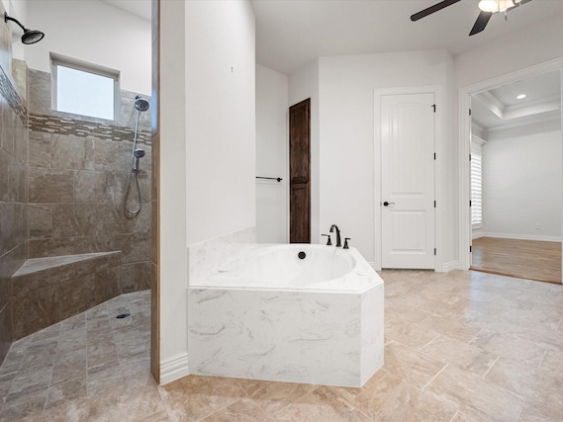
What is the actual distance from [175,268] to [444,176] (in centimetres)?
321

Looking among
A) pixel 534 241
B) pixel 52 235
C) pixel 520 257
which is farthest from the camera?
pixel 534 241

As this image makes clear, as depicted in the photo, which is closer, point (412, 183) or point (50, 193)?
point (50, 193)

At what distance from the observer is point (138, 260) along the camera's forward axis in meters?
2.60

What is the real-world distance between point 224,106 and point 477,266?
12.0 ft

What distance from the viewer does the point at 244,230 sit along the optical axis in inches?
83.6

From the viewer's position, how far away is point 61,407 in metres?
1.11

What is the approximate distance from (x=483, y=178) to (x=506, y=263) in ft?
11.7

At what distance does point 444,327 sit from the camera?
1.71 m

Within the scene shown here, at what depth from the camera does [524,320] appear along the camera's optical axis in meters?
1.78

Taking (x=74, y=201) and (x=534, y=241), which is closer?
(x=74, y=201)

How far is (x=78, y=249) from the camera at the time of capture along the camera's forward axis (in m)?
2.34

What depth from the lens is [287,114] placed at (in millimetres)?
3859

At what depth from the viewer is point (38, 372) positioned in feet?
4.43

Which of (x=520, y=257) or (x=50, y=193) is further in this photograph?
(x=520, y=257)

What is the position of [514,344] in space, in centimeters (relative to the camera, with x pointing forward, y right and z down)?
(149, 141, 81)

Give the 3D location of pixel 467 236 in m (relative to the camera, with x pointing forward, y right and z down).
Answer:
(3.09, 2.33, 0.32)

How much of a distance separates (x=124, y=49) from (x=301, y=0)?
1.81 metres

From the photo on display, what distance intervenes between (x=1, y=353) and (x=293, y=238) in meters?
2.88

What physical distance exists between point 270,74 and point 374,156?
6.27 feet

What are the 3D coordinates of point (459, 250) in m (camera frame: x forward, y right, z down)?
(3.14, 2.26, 0.50)

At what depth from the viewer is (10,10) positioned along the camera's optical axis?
5.94ft

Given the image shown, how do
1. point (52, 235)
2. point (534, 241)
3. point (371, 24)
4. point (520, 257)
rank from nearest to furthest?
1. point (52, 235)
2. point (371, 24)
3. point (520, 257)
4. point (534, 241)
